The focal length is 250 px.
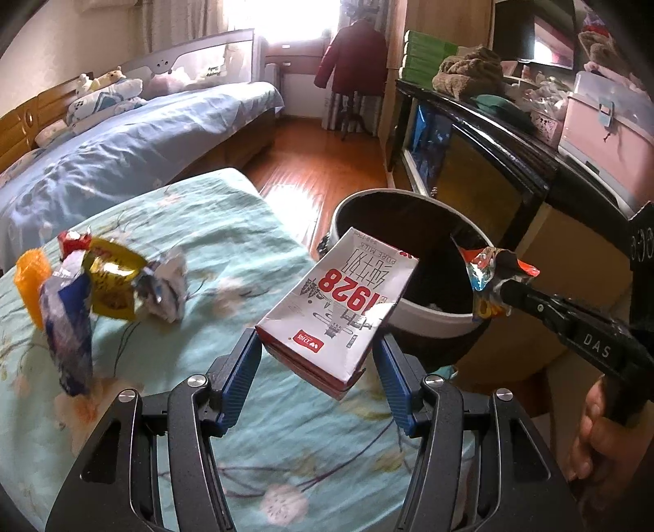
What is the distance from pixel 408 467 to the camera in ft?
0.403

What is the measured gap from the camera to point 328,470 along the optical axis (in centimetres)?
12.3

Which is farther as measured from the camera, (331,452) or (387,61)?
(387,61)

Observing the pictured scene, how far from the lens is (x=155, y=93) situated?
143.8 cm

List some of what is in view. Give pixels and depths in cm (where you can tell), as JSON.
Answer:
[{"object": "orange container", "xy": [33, 282]}, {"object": "flowered cloth", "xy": [245, 442], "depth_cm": 13.2}, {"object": "milk carton", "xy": [343, 303], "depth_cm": 11.7}, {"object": "bin", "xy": [424, 323], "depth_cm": 18.0}]

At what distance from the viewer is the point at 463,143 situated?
0.416m

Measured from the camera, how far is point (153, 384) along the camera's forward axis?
0.494ft

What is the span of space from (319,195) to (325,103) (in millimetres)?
1428

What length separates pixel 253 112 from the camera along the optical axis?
1.193 m

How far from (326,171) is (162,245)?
139.9 centimetres

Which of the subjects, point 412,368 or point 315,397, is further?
point 315,397

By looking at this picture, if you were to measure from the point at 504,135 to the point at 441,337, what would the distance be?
32.5 centimetres

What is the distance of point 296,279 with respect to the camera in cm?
23.4

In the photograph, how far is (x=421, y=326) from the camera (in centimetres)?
18.3

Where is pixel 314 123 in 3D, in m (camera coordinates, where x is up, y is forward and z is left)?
(1.494, 2.301, 0.009)

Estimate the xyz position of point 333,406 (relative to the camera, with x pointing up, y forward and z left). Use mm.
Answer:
(-94, 155, -13)

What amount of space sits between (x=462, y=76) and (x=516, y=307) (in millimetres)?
943

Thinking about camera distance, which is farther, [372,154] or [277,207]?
[372,154]
